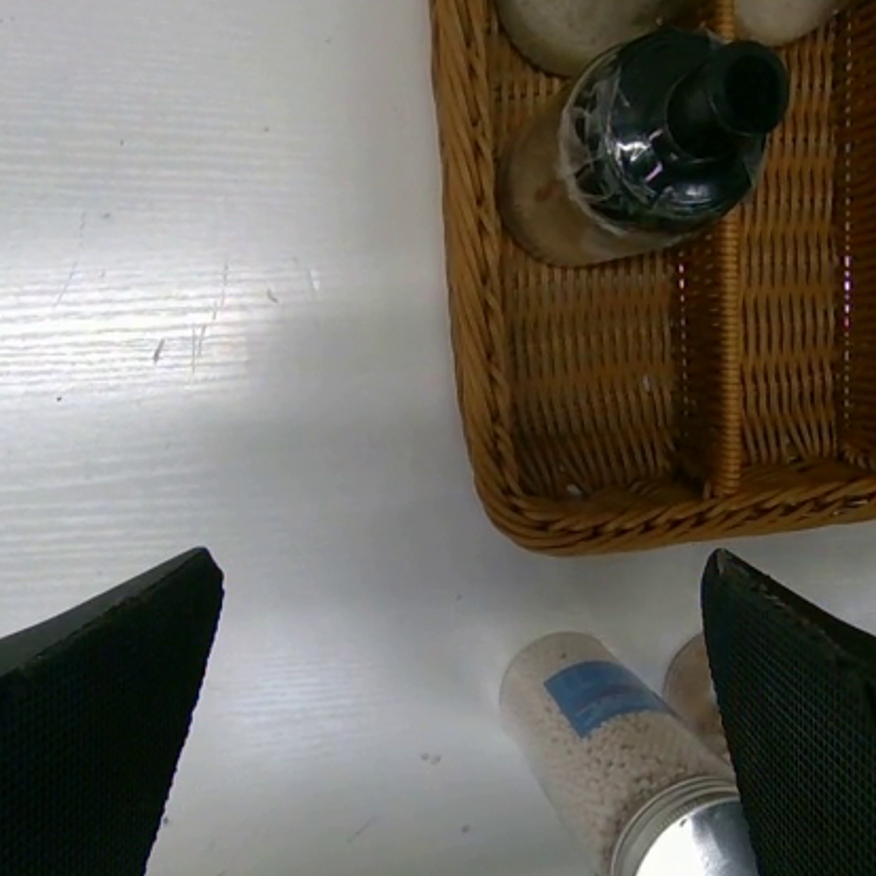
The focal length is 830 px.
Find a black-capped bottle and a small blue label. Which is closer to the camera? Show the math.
Black-capped bottle: at (646, 151), depth: about 23.9 cm
Small blue label: at (595, 692), depth: about 31.9 cm
Comparison: 23.9 < 31.9
Closer: black-capped bottle
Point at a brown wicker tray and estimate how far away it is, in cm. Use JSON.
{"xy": [843, 358], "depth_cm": 38.4}
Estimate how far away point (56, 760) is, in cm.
9.4
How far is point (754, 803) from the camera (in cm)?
11.6
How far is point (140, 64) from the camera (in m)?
0.310
